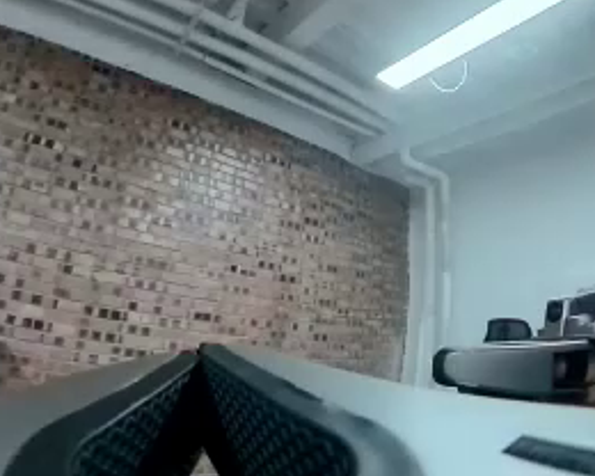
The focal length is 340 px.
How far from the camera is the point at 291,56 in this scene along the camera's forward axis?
6.182 ft

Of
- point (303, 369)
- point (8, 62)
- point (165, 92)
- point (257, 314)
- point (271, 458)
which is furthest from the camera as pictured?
point (257, 314)

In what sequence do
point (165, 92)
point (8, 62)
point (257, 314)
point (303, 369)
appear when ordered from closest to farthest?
point (303, 369)
point (8, 62)
point (165, 92)
point (257, 314)

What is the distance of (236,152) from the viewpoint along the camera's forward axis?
7.170ft

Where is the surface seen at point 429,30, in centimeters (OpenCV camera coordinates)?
(93.9, -131.7, 204.8)

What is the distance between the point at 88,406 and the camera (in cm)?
6.7

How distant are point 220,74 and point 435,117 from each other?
5.351 ft

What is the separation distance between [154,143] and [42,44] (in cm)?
89.2

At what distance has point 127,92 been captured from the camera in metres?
1.709

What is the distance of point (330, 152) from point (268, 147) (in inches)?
24.87

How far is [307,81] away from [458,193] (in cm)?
162.9

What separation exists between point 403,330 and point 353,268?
0.886 m

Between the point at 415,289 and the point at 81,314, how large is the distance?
2777mm

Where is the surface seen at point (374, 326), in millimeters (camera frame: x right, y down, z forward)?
(638, 730, 2951)

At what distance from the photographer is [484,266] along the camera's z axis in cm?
267.0

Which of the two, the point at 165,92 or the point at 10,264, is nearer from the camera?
the point at 10,264

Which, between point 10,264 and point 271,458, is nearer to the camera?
point 271,458

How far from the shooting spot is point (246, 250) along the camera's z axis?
217.7 cm

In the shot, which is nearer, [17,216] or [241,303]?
[17,216]

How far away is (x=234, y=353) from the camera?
0.113 m

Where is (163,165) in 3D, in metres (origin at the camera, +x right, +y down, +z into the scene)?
(-0.761, -0.404, 1.844)

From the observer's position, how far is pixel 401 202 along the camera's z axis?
338.4 cm

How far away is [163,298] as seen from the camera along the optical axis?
180.2 centimetres
